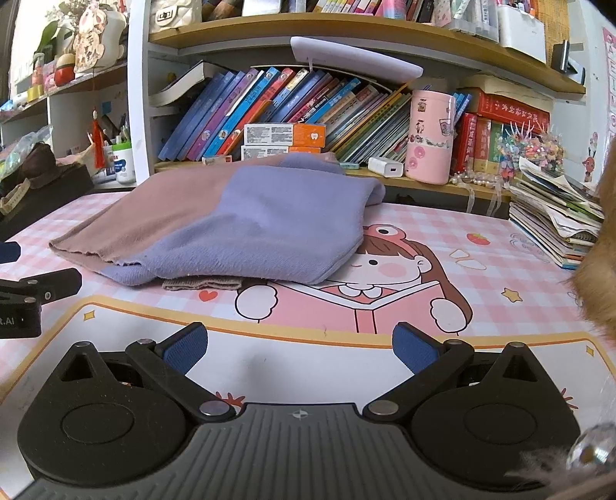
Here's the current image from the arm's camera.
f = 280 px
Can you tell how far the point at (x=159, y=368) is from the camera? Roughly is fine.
Approx. 69 millimetres
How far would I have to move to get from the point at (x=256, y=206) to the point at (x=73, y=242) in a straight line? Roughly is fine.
Approx. 259 millimetres
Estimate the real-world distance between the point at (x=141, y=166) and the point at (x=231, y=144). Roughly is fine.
Approx. 188 millimetres
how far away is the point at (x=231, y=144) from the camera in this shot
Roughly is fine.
Approx. 524 millimetres
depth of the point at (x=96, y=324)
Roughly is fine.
Approx. 188 millimetres
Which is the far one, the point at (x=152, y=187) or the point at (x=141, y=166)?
The point at (x=141, y=166)
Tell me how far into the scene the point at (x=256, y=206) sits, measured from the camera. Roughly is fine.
Approx. 357 millimetres
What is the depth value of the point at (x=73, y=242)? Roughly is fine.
Approx. 300 millimetres
